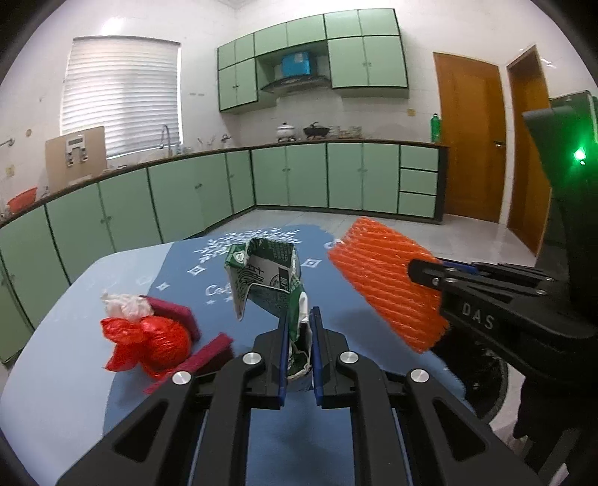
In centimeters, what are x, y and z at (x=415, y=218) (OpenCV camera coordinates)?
(112.7, -34.4, 199.4)

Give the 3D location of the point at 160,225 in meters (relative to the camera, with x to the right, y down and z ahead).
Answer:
(-1.103, -0.226, 1.567)

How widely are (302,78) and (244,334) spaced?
8.354 ft

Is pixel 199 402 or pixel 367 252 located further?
pixel 367 252

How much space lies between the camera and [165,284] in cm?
31.7

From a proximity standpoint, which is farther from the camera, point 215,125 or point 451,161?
point 215,125

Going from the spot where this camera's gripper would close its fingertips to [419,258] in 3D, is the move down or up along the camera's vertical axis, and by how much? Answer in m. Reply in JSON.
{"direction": "up", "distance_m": 0.031}

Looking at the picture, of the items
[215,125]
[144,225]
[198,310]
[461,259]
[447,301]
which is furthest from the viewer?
[215,125]

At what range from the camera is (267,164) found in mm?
2412

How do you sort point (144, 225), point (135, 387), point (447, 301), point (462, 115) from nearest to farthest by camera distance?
point (447, 301), point (135, 387), point (144, 225), point (462, 115)

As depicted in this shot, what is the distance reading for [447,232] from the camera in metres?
1.73

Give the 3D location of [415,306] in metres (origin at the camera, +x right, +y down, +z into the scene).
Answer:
(0.088, 0.040, 0.155)

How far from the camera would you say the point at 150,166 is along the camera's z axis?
1370 mm

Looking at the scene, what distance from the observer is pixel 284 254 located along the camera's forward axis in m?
0.14

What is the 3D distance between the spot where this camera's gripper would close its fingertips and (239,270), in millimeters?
48

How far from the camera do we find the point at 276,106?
8.346 ft

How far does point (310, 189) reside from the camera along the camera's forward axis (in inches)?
92.04

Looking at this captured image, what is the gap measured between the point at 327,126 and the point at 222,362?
110.60 inches

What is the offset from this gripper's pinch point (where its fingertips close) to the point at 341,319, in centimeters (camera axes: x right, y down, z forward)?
(4.6, 3.6, 10.8)

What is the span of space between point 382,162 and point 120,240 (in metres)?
2.27

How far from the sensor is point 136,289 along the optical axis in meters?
0.30

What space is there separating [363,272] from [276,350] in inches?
4.97

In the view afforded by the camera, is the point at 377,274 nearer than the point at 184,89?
Yes

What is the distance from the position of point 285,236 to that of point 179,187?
1.64 meters

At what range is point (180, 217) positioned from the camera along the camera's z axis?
1735 mm

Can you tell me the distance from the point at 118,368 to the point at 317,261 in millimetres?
304

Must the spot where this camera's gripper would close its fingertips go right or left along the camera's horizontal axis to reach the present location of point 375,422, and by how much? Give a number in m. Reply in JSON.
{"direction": "right", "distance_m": 0.020}
